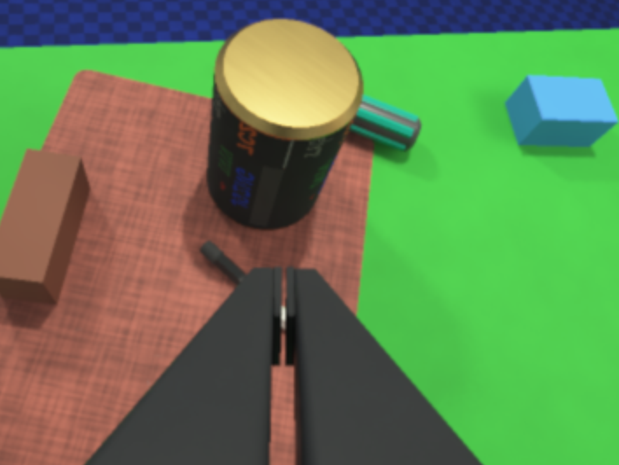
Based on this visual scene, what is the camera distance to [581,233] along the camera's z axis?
0.396 metres

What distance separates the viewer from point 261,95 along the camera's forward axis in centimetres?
25.4

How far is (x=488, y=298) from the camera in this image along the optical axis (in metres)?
0.360

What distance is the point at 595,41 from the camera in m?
0.486

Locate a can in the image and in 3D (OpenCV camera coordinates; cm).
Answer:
[278,121], at (-1.4, -5.1, 25.0)

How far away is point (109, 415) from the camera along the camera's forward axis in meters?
0.288

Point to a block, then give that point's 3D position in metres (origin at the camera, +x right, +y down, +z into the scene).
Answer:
(39, 228), at (-0.139, -0.003, 0.281)

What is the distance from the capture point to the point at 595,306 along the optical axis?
0.373 m

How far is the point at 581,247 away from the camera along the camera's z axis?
15.39 inches

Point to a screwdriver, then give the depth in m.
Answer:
(387, 124), 0.371 m
